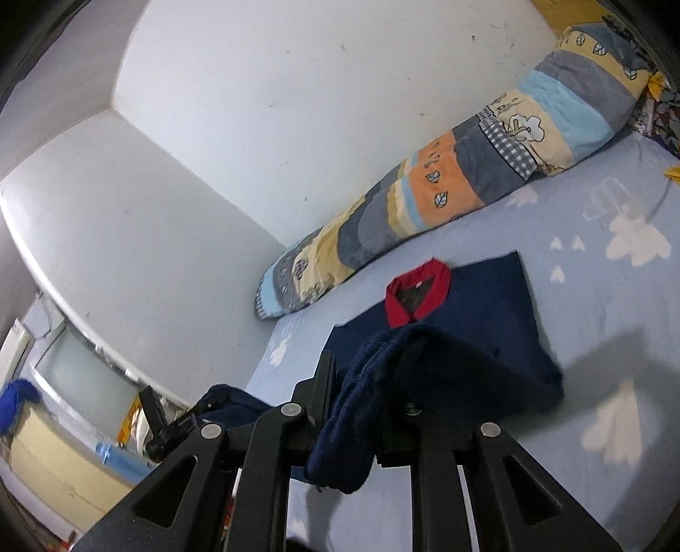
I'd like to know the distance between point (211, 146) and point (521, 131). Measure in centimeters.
I'd say 140.7 centimeters.
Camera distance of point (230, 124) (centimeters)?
104.3 centimeters.
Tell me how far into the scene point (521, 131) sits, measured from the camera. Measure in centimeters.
Its depth is about 42.6 centimeters.
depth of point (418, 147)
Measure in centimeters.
About 99.3 centimeters from the camera.
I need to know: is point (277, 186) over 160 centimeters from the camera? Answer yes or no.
no
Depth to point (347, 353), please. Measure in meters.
Close to 0.632 meters.
